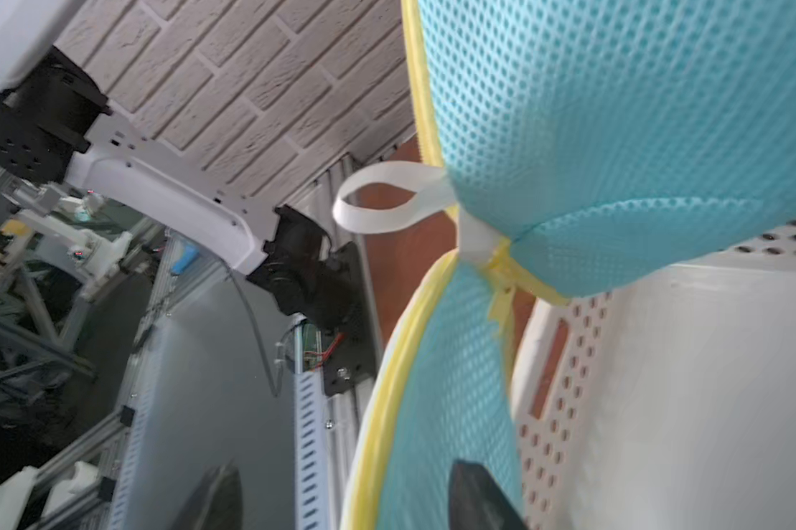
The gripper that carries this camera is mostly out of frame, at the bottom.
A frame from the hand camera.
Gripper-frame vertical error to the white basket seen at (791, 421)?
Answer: Go 4.9 inches down.
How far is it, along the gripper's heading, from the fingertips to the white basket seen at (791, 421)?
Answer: Still 5.3 inches.
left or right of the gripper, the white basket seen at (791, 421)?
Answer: Should be right.
